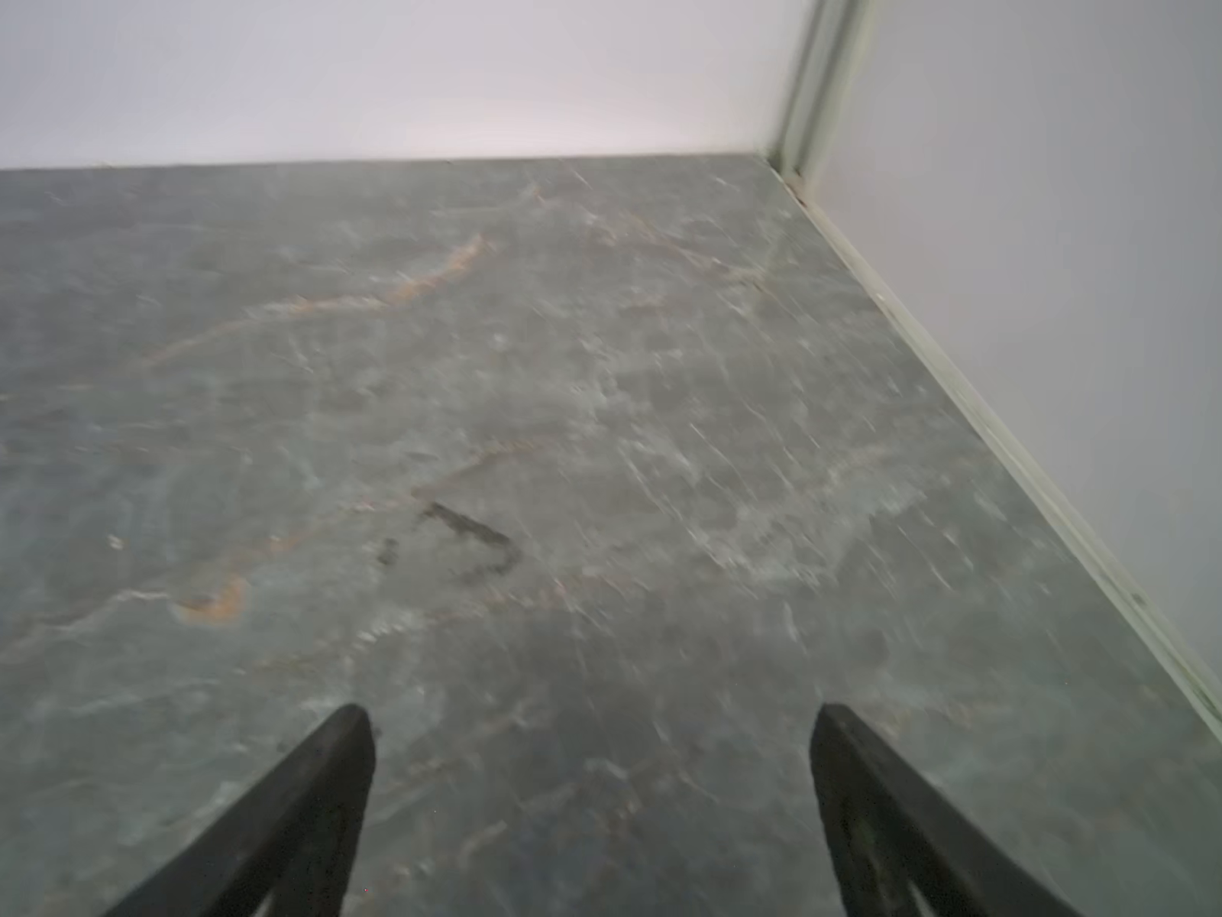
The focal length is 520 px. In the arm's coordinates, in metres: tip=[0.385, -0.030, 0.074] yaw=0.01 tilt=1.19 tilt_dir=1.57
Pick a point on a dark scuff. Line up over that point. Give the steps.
Dark scuff: at (480, 533)
Where the gripper would land: (581, 800)
Error right in the picture ≈ -0.037 m
Error up in the picture ≈ 0.077 m
Picture right, in the arm's axes = (cos(yaw), sin(yaw)) = (cos(0.01), sin(0.01)) = (1.000, 0.010)
Picture up, in the arm's axes = (-sin(yaw), cos(yaw)) = (-0.010, 1.000)
Move = error right × picture right + error up × picture up = -0.037 × (1.000, 0.010) + 0.077 × (-0.010, 1.000) = (-0.038, 0.077) m
New position = tip + move = (0.385, -0.030) + (-0.038, 0.077) = (0.347, 0.047) m
Distance to move = √((-0.038)² + 0.077²) = 0.086 m
Lined up before moving (within 0.02 m)? 0.086 ≥ 0.02, so no
